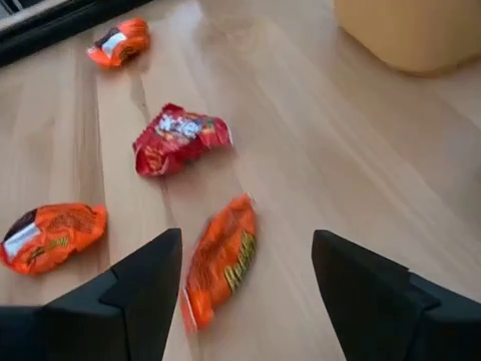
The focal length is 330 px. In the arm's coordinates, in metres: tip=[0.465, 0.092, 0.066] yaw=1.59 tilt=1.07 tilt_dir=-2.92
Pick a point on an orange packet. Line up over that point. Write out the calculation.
Orange packet: pixel (226, 246)
Where the gripper would land: (286, 303)
Gap right in the image ≈ -0.026 m
Gap up in the image ≈ 0.029 m
Image right, in the arm's axes = (cos(yaw), sin(yaw)) = (cos(1.59), sin(1.59)) = (-0.019, 1.000)
Image up, in the arm's axes = (-sin(yaw), cos(yaw)) = (-1.000, -0.019)
Move = gap right × image right + gap up × image up = -0.026 × (-0.019, 1.000) + 0.029 × (-1.000, -0.019) = (-0.029, -0.027) m
Goal = tip + move = (0.465, 0.092) + (-0.029, -0.027) = (0.436, 0.065) m
Distance to move = √((-0.029)² + (-0.027)²) = 0.040 m
Already lined up (within 0.02 m)? 0.040 ≥ 0.02, so no
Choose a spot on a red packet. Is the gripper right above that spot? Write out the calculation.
Red packet: pixel (183, 133)
Where the gripper would land: (286, 303)
Gap right in the image ≈ -0.052 m
Gap up in the image ≈ 0.112 m
Image right, in the arm's axes = (cos(yaw), sin(yaw)) = (cos(1.59), sin(1.59)) = (-0.019, 1.000)
Image up, in the arm's axes = (-sin(yaw), cos(yaw)) = (-1.000, -0.019)
Move = gap right × image right + gap up × image up = -0.052 × (-0.019, 1.000) + 0.112 × (-1.000, -0.019) = (-0.111, -0.054) m
Goal = tip + move = (0.465, 0.092) + (-0.111, -0.054) = (0.354, 0.038) m
Distance to move = √((-0.111)² + (-0.054)²) = 0.123 m
Lined up (within 0.02 m)? 0.123 ≥ 0.02, so no
